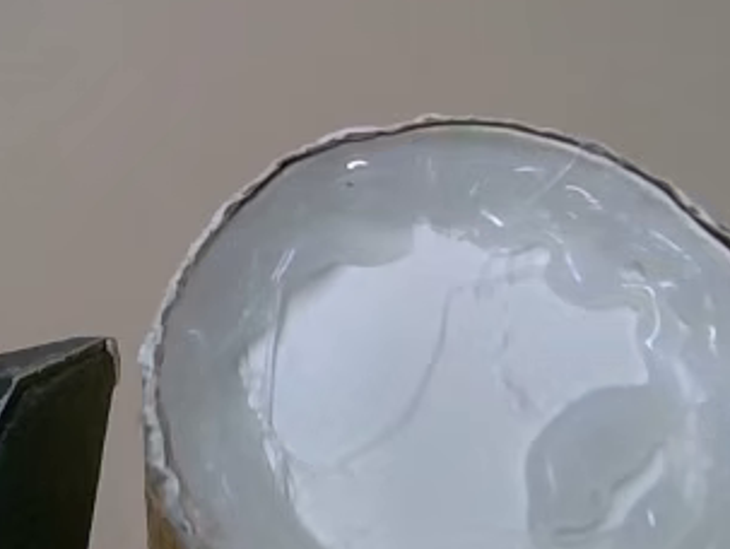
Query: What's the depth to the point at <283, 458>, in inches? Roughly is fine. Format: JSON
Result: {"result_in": 3}
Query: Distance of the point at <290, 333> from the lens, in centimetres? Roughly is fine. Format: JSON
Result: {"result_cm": 8}
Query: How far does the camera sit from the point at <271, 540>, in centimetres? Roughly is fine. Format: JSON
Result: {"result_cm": 7}
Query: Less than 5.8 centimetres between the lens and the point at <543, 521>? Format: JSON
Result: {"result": false}
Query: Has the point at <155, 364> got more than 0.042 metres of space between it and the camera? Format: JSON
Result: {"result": true}
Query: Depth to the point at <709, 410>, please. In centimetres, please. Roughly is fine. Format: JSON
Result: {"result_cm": 8}
